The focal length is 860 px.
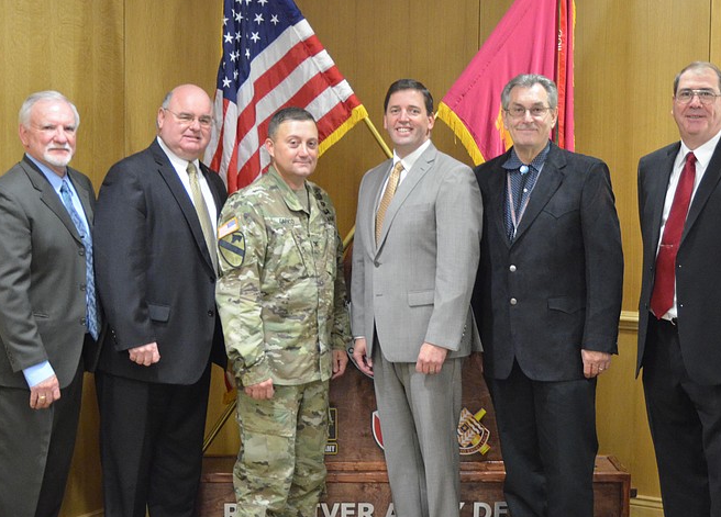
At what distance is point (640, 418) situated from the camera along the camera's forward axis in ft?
12.5

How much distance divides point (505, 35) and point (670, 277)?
1312 millimetres

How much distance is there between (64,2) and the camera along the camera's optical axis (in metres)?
3.35

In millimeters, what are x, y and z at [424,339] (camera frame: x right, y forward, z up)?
(220, 2929, -278)

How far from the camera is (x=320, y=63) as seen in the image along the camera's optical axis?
11.5 feet

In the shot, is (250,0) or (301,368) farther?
(250,0)

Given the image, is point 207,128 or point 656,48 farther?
point 656,48

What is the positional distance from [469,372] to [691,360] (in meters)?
0.98

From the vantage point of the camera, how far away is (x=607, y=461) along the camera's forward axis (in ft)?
11.5

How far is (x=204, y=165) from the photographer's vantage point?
3.36 m

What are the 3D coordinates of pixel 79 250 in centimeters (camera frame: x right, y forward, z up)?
(-93, 287, 3)

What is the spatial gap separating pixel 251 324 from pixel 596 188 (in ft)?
4.06

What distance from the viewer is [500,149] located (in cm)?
348

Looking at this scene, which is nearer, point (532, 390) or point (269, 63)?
point (532, 390)

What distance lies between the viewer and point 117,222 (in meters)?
2.90

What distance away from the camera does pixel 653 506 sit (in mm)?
3783

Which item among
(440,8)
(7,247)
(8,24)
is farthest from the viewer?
(440,8)

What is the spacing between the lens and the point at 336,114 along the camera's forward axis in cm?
351

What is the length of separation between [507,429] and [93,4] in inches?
91.5

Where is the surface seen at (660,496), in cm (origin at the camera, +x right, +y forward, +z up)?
(133, 379, -106)

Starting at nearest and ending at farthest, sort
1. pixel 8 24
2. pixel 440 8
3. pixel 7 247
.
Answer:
pixel 7 247 < pixel 8 24 < pixel 440 8

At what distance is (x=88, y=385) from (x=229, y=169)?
3.45 feet

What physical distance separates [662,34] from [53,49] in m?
2.50
